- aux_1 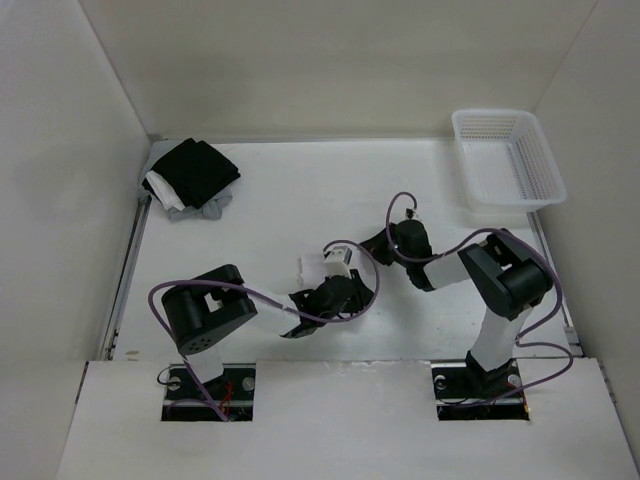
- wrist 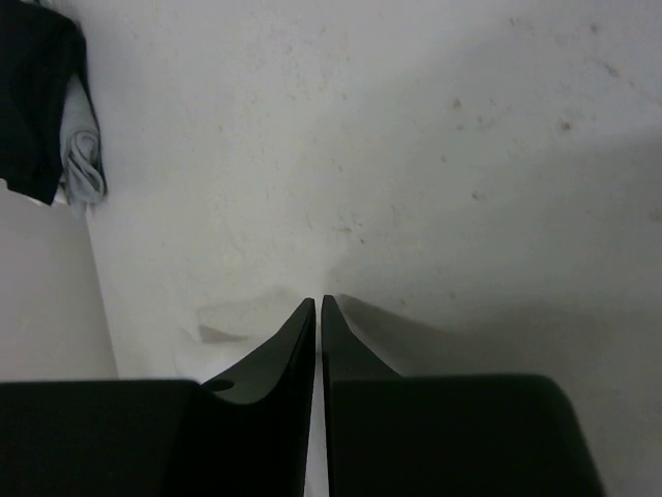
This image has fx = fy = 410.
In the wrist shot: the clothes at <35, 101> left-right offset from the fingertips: 29.6 cm to the left
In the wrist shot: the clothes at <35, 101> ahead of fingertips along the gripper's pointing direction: 30.1 cm
